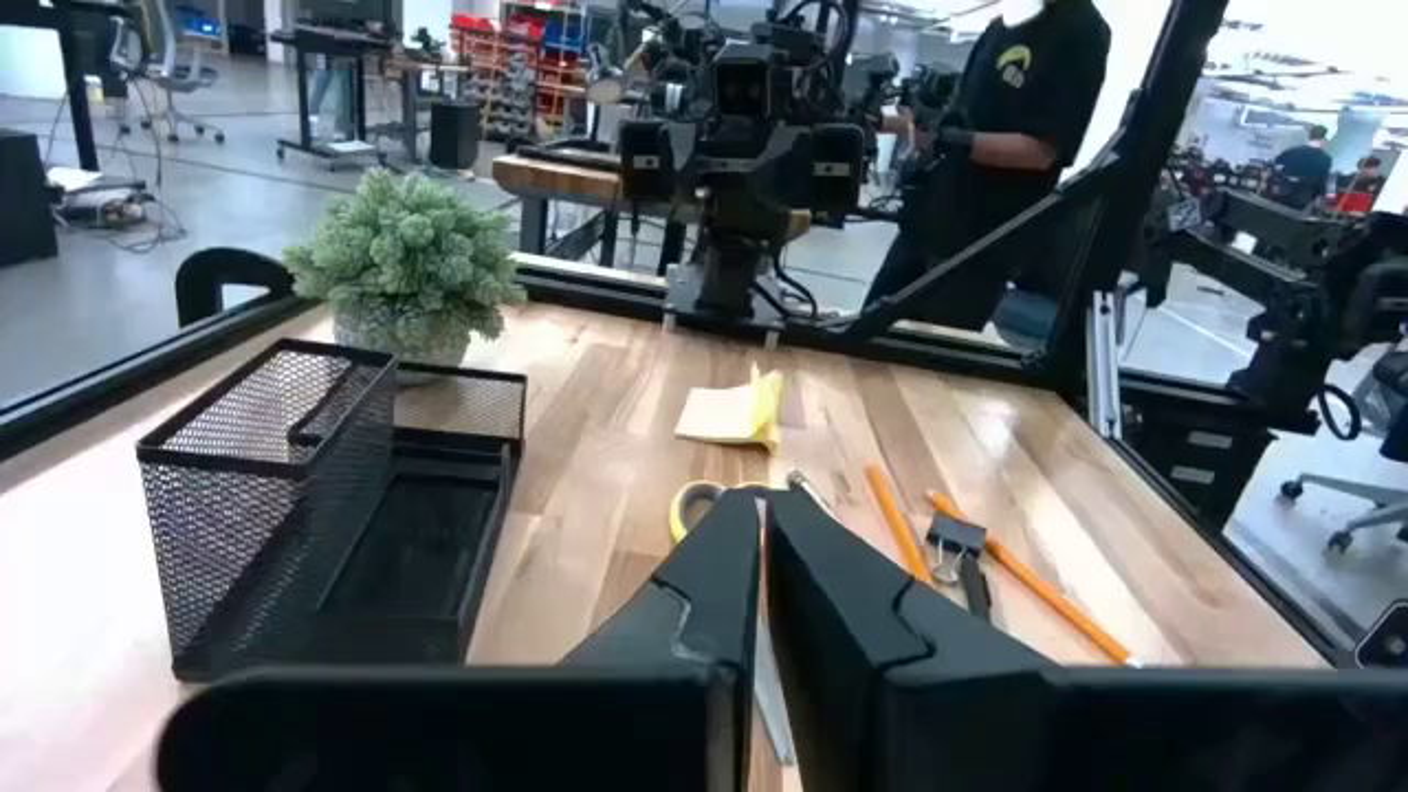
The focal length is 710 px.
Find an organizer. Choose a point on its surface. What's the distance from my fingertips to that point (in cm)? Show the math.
Where the fingertips would meet: pixel (775, 526), depth ≈ 11.0 cm
Organizer: pixel (331, 476), depth ≈ 27.4 cm
Ahead = object depth - fingertip depth = 27.4 - 11.0 = 16.4 cm
Right of the fingertips ≈ -15.7 cm
Down from the fingertips ≈ 1.0 cm
Distance = sqrt(ahead^2 + right^2 + down^2) = sqrt(16.4^2 + (-15.7)^2 + 1.0^2) = 22.7 cm
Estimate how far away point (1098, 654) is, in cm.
37.5
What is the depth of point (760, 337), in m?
0.76
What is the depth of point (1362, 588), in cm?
246.7
